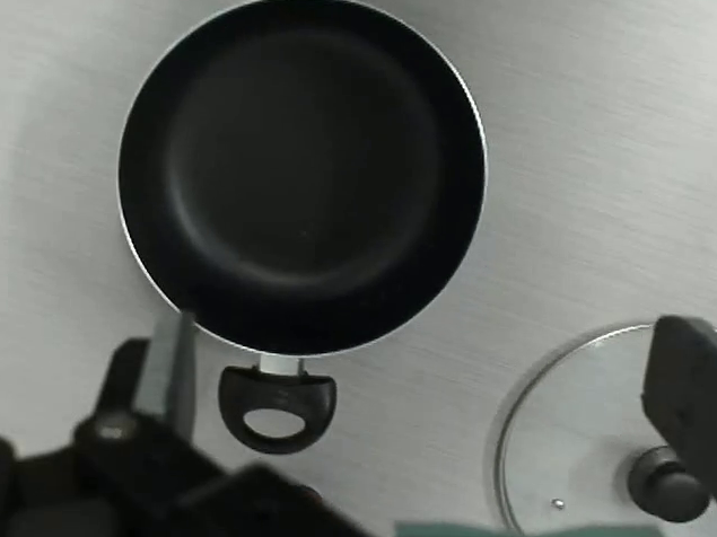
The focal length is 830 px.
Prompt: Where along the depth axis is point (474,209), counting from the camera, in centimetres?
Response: 55.8 centimetres

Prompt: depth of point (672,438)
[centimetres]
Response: 16.2 centimetres

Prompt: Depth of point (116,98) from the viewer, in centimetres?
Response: 63.1 centimetres

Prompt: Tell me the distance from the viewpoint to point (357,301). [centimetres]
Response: 63.3 centimetres

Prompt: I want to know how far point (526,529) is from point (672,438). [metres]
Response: 0.601 metres

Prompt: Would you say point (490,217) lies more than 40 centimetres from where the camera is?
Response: yes

